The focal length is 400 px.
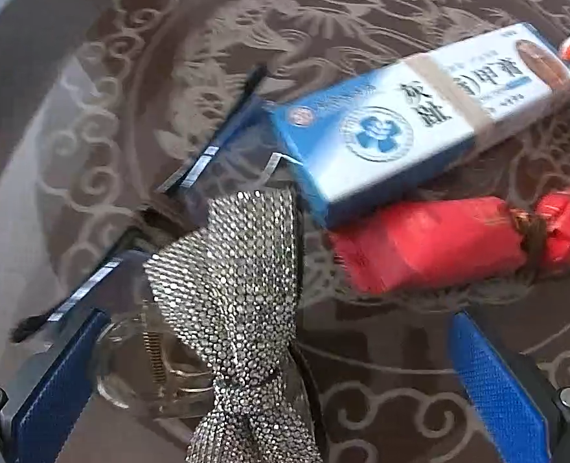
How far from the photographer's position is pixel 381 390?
0.418ft

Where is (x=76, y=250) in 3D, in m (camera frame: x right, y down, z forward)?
(-0.086, 0.009, 0.150)

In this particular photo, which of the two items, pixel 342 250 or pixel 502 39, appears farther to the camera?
pixel 502 39

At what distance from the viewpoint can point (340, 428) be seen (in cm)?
12.4

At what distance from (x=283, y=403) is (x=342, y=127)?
8.7 cm

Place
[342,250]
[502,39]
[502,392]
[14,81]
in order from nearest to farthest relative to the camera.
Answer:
[502,392] < [342,250] < [502,39] < [14,81]

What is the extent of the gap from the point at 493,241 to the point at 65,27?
0.25 metres

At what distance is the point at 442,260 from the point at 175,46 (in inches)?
6.32

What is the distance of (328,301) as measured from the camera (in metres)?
0.14

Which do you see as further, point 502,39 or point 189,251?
point 502,39

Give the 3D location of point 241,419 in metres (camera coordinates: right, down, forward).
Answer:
(-0.011, 0.047, 0.091)

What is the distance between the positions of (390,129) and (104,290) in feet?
0.40

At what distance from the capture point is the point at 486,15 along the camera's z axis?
0.18 metres

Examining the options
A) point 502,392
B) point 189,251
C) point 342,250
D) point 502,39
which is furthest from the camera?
point 502,39

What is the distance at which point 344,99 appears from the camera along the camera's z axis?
13.3 cm

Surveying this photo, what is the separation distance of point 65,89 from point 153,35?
5.5cm

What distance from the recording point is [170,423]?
127mm

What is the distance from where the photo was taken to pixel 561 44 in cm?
17.3

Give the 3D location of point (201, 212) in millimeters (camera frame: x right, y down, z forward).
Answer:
(-31, -7, 146)

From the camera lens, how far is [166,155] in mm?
161

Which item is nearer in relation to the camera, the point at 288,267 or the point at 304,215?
the point at 288,267

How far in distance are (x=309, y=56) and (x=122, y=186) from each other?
4.09 inches

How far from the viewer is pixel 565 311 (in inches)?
5.10
